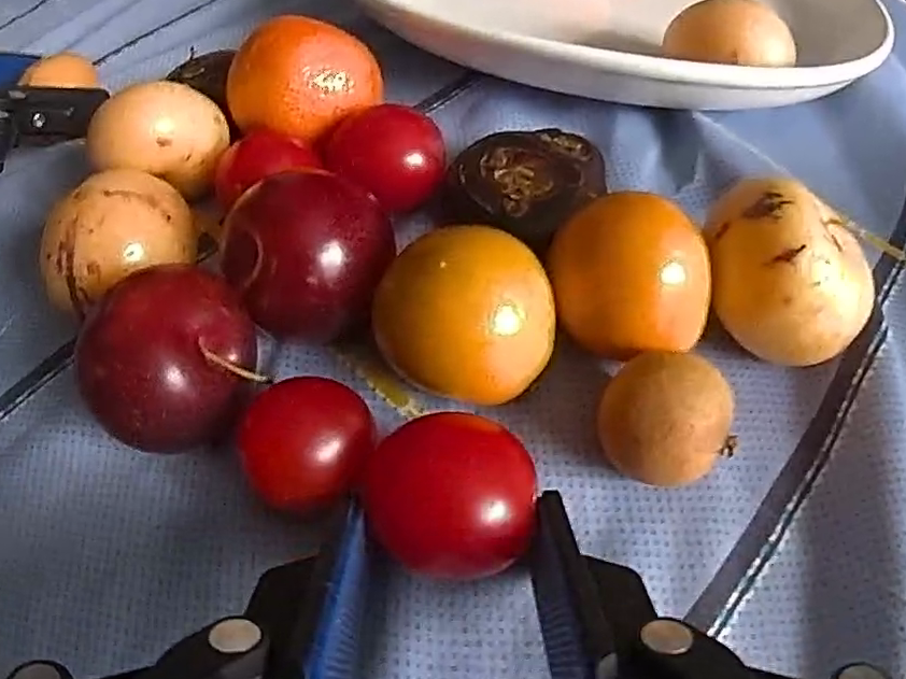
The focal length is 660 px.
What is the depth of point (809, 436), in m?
0.138
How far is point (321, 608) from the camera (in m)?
0.083
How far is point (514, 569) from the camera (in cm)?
12.4
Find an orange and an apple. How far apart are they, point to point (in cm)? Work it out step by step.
Orange: pixel (466, 327), depth ≈ 12.7 cm
Apple: pixel (305, 250), depth ≈ 13.5 cm
Offset in the image plane ≈ 3.7 cm
Depth offset = 13.5 − 12.7 = 0.8 cm
Straight-line distance = √(offset in the image plane² + depth offset²) = √(3.7² + 0.8²) = 3.8 cm
